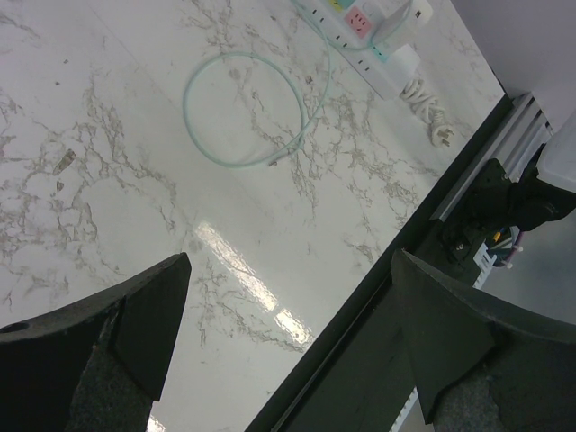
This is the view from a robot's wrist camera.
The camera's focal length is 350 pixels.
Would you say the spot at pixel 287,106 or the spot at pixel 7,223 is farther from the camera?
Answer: the spot at pixel 287,106
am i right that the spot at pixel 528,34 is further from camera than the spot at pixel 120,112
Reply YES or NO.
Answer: YES
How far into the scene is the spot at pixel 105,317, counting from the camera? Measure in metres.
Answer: 0.084 meters
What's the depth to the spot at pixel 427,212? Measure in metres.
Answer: 0.513 meters
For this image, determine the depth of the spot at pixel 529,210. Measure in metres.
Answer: 0.440 meters
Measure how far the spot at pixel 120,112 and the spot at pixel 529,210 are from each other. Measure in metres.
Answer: 0.483 meters
